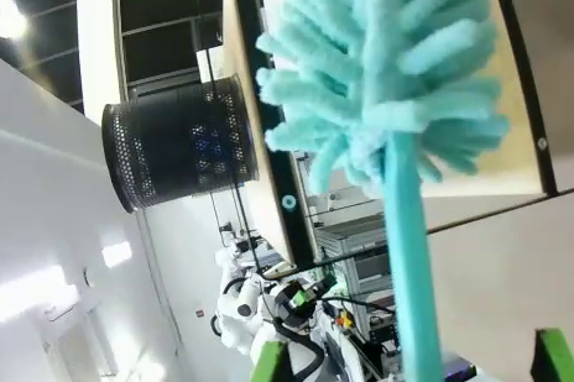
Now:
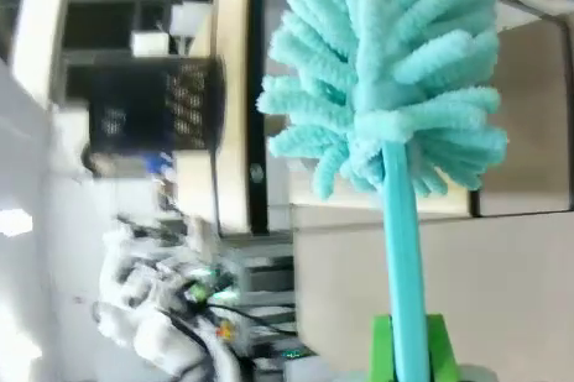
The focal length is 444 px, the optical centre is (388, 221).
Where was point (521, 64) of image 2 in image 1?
out of view
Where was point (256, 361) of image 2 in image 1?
[384, 345]
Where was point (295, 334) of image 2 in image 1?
hidden
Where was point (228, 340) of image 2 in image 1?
[350, 329]
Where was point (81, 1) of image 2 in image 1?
[134, 33]
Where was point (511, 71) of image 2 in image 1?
[565, 17]
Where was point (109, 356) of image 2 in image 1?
[236, 360]
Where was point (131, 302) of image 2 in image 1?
[248, 311]
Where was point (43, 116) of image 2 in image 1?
hidden
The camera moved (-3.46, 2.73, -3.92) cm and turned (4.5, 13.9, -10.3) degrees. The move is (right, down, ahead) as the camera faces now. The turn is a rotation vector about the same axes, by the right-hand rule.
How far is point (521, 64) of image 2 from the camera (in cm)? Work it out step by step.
In image 1: out of view, so can't triangulate
Depth ≈ 49.4 cm
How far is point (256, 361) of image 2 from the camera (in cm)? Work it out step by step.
In image 1: (384, 345)
Lens distortion: too large to triangulate
Depth ≈ 254.4 cm
